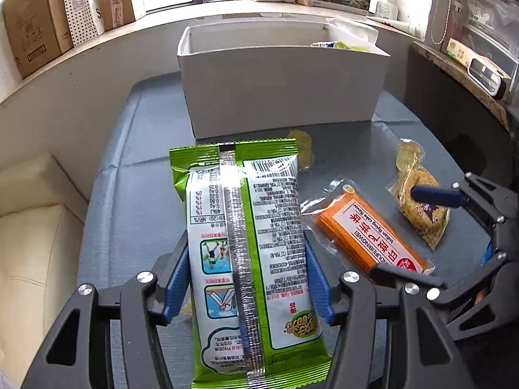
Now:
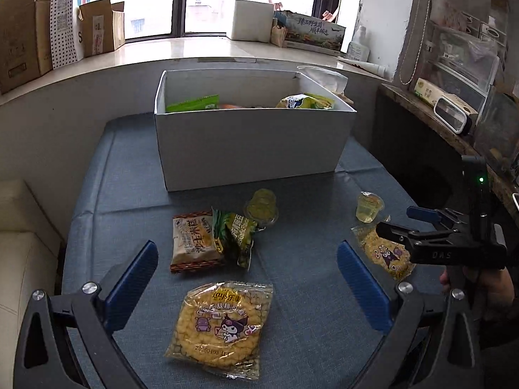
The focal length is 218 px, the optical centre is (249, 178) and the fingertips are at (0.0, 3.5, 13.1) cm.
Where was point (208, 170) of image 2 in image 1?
[238, 114]
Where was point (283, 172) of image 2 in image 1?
[318, 118]
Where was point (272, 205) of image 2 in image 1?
[307, 149]
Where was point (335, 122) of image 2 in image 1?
[370, 65]
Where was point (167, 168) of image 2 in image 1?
[194, 114]
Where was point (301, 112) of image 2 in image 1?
[334, 51]
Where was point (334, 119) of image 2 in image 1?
[369, 62]
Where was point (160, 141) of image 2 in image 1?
[186, 85]
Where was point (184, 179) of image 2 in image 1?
[212, 125]
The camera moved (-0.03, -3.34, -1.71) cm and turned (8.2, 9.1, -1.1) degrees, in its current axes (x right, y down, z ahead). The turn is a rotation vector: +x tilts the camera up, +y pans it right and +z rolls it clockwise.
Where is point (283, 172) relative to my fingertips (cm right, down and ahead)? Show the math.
Same point in image 1: (318, 118)
Lens distortion: too large to triangulate
Depth ≈ 33.8 cm
Right of the camera = (x - centre x) × depth / focal length = (283 - 249) × 33.8 / 218 = 5.3 cm
Down from the camera = (y - centre y) × depth / focal length = (172 - 178) × 33.8 / 218 = -0.9 cm
From the fingertips = (right, down, depth) - fingertips = (5.3, -0.9, 33.8) - (0.0, 3.5, 13.1) = (5.3, -4.4, 20.7) cm
Between the fingers? no
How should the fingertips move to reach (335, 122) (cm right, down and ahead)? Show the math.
Same point in image 1: (370, 65)
Lens distortion: too large to triangulate
Depth ≈ 29.7 cm
Right of the camera ≈ 12.8 cm
Down from the camera ≈ -8.2 cm
From the fingertips = (right, down, depth) - fingertips = (12.8, -8.2, 29.7) - (0.0, 3.5, 13.1) = (12.8, -11.7, 16.6) cm
Between the fingers? no
